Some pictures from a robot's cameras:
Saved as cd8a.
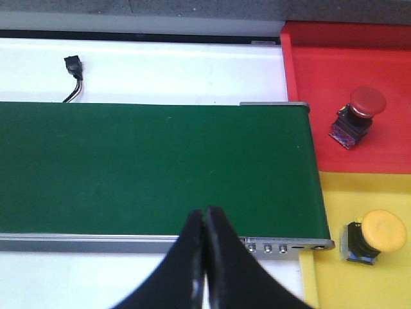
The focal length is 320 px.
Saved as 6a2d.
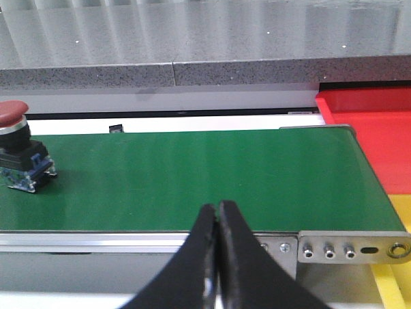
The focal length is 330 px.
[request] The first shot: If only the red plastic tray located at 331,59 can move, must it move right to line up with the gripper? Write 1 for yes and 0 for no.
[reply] 0
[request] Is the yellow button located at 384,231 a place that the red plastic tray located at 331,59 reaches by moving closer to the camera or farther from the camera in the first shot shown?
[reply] Closer
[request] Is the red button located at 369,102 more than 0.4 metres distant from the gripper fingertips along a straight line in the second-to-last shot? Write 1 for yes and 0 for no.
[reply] 0
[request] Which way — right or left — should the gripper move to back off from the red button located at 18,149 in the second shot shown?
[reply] Right
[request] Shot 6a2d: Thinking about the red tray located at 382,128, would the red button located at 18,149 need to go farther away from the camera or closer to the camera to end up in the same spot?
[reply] Farther
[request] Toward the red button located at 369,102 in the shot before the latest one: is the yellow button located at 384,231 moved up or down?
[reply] Up
